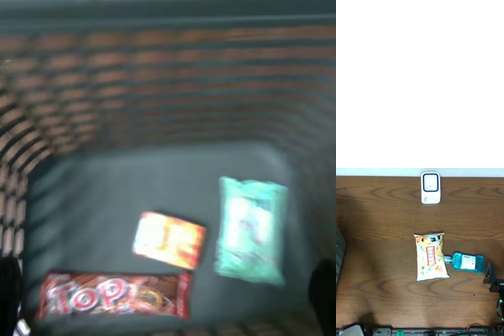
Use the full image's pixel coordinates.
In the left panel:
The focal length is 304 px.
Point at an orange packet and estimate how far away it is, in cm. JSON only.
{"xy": [169, 239], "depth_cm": 37.5}
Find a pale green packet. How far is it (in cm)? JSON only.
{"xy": [251, 230], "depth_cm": 38.2}
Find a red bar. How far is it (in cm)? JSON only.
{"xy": [114, 296], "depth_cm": 35.1}
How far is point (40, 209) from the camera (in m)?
0.393
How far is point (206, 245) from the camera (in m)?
0.388
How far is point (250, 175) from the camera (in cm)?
42.1
